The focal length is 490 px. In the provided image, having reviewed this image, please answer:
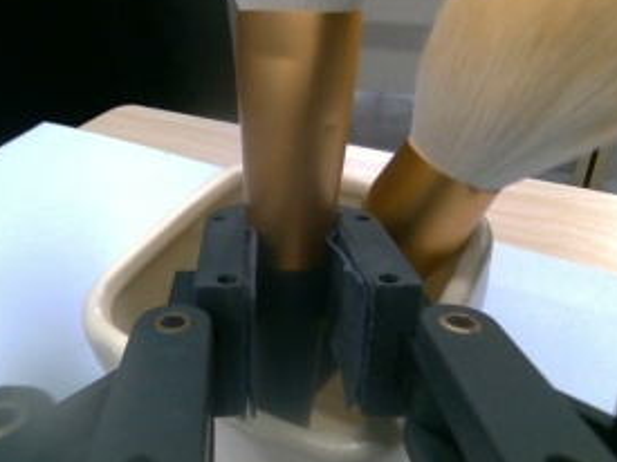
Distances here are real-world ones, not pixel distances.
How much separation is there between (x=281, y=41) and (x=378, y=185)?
3.6 centimetres

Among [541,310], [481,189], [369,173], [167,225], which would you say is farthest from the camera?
[369,173]

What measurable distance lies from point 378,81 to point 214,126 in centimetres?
107.7

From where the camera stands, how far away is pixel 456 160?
98 mm

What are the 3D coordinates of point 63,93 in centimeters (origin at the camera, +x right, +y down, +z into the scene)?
(-69.5, -39.3, 129.6)

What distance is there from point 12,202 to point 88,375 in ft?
0.677

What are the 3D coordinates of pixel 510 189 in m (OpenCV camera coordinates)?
(0.135, -0.029, 0.350)

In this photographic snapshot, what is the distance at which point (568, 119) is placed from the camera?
0.087 metres

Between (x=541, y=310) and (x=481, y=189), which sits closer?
(x=481, y=189)

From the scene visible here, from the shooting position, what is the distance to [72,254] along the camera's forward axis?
30.2 cm

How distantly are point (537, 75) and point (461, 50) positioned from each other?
1.4 cm

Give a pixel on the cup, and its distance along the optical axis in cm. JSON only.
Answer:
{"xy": [140, 285], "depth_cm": 12.6}

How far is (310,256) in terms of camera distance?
3.53 inches

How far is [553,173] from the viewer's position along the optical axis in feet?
4.771

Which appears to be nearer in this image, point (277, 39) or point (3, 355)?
point (277, 39)

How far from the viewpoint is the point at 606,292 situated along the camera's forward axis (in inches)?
9.58

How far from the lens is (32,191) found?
0.371 m

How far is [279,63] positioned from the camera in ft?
0.241
